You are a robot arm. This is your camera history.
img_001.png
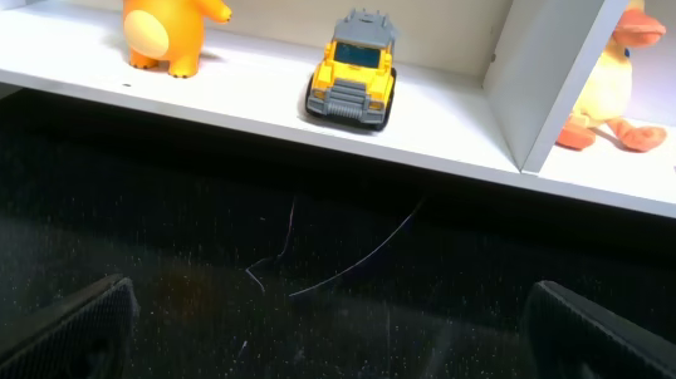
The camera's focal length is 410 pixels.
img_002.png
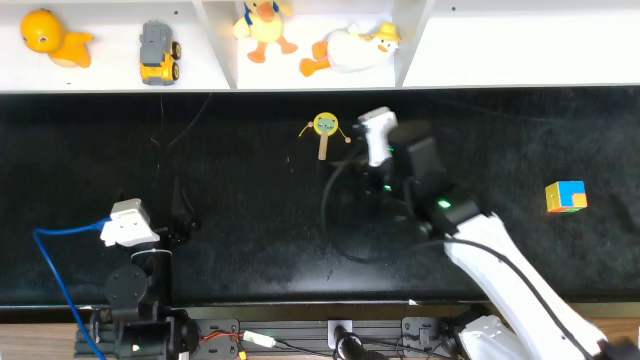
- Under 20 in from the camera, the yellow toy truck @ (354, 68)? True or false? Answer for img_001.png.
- true
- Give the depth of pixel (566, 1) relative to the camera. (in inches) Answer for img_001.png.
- 11.1 in
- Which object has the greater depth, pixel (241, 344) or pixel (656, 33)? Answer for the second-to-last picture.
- pixel (656, 33)
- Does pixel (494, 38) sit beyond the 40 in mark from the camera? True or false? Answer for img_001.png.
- false
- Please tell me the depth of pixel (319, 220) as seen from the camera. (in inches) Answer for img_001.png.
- 14.4 in
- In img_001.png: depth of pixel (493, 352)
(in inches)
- 11.2 in
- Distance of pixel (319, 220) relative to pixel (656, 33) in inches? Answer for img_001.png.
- 11.6 in
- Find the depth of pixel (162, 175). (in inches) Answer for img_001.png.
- 15.0 in
